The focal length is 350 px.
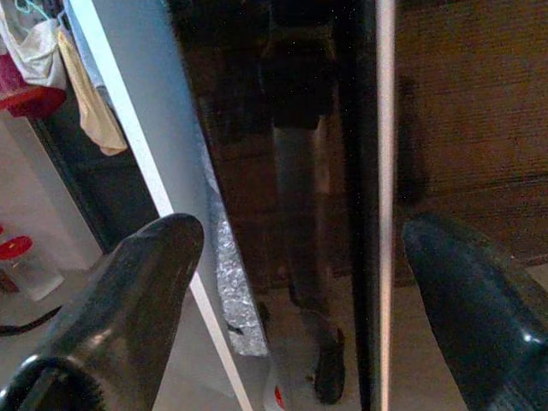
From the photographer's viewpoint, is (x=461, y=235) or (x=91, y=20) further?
(x=91, y=20)

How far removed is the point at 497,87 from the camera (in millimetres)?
90

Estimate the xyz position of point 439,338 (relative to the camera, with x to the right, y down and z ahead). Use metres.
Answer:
(0.039, 0.033, 0.083)

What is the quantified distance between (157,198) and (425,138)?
0.999ft

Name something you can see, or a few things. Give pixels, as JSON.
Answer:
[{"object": "glossy black door", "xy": [291, 128]}]

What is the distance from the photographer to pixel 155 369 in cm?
6.8

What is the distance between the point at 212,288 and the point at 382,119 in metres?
0.410

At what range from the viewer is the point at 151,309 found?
2.56 inches

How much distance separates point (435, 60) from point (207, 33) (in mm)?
58

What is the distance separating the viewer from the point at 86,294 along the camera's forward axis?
6.0 centimetres

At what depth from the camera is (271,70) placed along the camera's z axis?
0.093m

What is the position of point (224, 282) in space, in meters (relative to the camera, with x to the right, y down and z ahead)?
(-0.064, 0.106, 0.436)

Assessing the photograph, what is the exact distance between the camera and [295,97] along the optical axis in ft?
0.316

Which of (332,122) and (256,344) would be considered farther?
(256,344)

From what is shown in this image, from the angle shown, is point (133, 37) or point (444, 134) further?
point (133, 37)

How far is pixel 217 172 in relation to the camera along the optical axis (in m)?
0.114

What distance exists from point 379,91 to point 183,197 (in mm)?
331

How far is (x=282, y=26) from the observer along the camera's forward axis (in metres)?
0.087
